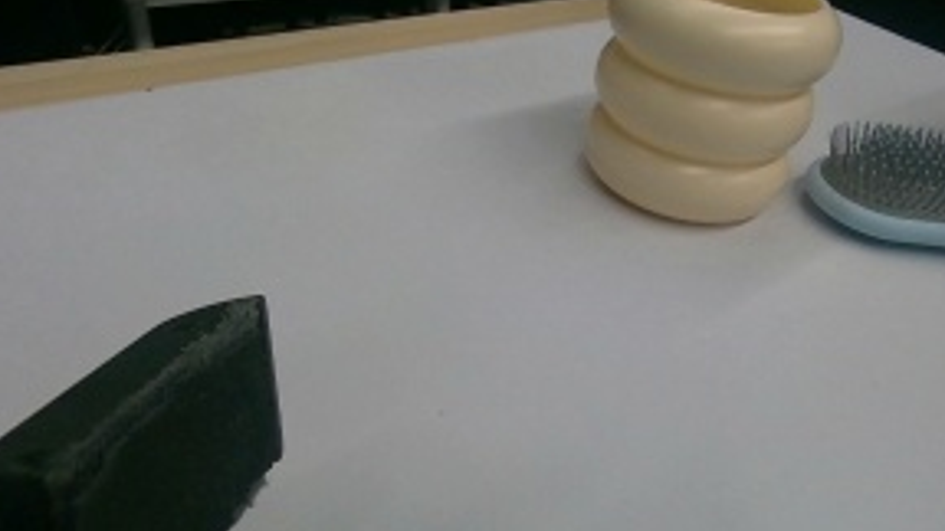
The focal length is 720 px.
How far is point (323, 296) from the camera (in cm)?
26.0
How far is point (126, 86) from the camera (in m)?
0.366
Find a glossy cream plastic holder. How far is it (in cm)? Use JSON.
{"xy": [716, 54], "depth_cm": 28.1}
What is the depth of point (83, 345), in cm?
22.5
